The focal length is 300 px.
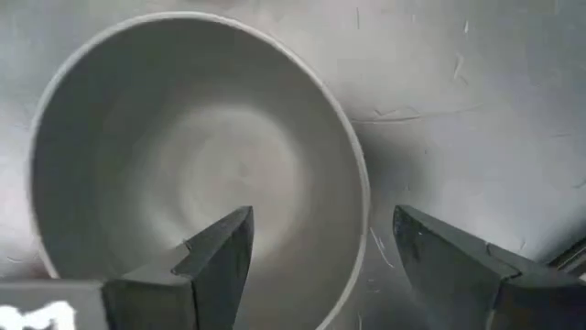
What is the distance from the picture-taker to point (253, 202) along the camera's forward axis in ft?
0.595

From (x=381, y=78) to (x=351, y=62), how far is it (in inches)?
0.78

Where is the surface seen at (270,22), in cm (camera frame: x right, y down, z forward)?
(-1.4, -8.7, 17.8)

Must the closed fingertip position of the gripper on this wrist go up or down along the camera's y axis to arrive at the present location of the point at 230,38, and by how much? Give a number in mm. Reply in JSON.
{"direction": "up", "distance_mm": 74}

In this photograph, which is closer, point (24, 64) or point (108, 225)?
point (108, 225)

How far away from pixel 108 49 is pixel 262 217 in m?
0.116

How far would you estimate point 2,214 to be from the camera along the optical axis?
23.2 centimetres

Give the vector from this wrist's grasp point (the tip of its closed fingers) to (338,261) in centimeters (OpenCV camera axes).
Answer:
(1.0, 2.5, 2.8)

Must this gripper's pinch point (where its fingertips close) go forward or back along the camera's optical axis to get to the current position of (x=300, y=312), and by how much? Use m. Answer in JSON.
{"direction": "forward", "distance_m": 0.029}

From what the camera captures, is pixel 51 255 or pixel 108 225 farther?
pixel 108 225

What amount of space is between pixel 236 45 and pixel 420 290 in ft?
0.389

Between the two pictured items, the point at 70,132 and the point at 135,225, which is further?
the point at 135,225

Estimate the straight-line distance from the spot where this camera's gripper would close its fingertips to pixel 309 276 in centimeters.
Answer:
5.3

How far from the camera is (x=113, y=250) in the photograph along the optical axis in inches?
6.21

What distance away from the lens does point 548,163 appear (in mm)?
161

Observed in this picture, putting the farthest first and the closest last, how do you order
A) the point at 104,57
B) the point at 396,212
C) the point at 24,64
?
the point at 24,64 → the point at 104,57 → the point at 396,212

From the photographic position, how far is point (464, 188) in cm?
17.2

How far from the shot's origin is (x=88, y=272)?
0.144m

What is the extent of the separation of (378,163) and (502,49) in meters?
0.090

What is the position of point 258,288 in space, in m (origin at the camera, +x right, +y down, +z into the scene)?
(-0.019, 0.066, 0.160)

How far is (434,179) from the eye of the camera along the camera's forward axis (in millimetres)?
174

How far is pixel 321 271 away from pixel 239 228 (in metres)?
0.072

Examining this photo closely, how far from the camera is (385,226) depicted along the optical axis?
0.182 metres

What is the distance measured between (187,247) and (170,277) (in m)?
0.014

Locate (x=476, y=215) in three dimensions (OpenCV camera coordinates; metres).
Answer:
(0.106, 0.028, 0.172)

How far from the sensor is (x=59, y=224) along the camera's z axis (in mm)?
144

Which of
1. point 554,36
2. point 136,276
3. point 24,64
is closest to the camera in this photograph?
point 136,276
